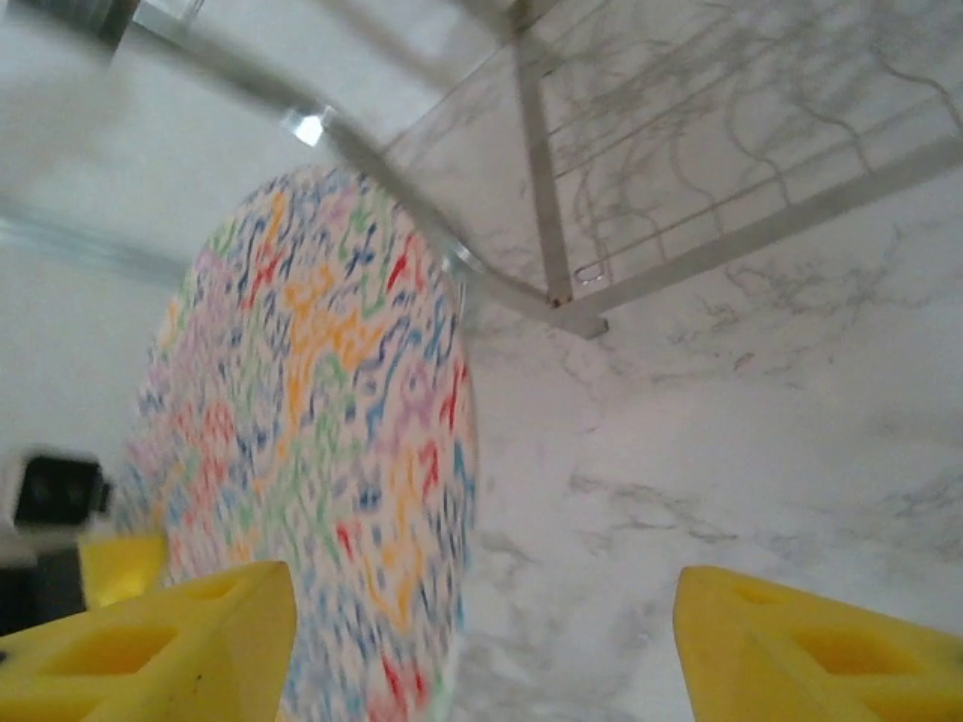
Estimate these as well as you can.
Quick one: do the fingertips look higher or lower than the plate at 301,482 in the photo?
lower
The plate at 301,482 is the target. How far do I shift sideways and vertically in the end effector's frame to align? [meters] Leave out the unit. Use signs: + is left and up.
[0.064, -0.051]
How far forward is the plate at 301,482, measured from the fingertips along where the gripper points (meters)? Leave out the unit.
0.100
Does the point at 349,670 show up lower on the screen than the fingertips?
yes
